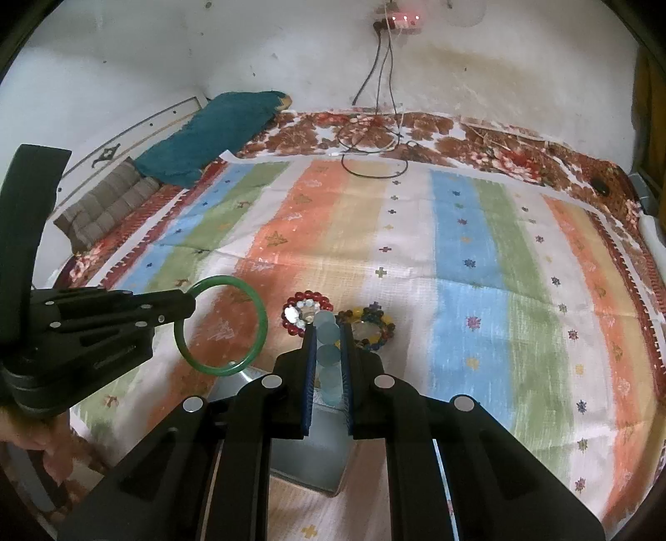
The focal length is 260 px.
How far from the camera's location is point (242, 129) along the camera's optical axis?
2.568ft

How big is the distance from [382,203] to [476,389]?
1.242ft

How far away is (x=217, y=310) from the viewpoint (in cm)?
33.8

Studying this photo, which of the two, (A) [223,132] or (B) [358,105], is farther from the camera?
(B) [358,105]

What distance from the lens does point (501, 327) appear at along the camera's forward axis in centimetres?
28.4

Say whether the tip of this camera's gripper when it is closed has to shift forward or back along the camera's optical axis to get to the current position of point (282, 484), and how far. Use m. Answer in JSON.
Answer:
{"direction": "forward", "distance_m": 0.053}

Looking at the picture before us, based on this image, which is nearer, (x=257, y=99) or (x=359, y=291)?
(x=359, y=291)

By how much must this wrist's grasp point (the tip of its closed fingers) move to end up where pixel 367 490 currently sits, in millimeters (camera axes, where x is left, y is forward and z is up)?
(-33, 46, -169)

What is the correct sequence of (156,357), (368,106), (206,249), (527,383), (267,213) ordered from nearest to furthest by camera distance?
1. (527,383)
2. (156,357)
3. (206,249)
4. (267,213)
5. (368,106)

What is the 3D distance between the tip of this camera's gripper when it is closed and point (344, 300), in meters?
0.216

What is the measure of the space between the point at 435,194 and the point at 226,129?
72.9 cm

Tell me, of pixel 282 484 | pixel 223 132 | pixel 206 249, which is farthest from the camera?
pixel 223 132

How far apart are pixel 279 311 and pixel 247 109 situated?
2.839ft

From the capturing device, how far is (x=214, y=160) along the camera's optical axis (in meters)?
0.703

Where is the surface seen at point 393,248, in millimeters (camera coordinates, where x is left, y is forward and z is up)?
(-98, 399, 39)

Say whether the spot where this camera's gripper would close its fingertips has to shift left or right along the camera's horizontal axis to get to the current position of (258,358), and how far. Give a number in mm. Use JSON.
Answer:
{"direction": "left", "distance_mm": 91}

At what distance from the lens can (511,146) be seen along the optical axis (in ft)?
2.044

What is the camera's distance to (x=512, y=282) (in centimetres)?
32.6

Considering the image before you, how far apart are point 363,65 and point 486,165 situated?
1.868ft

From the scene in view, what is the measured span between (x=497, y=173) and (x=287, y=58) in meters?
0.889

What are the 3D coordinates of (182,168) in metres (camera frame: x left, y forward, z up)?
(0.480, 0.676, 0.334)

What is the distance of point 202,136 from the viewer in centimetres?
71.1

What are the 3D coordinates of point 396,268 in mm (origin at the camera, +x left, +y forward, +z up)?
(-94, 366, 6)

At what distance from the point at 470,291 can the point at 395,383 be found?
297 millimetres

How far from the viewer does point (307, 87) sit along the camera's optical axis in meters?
0.837

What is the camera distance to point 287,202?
0.521m

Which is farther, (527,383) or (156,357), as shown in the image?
(156,357)
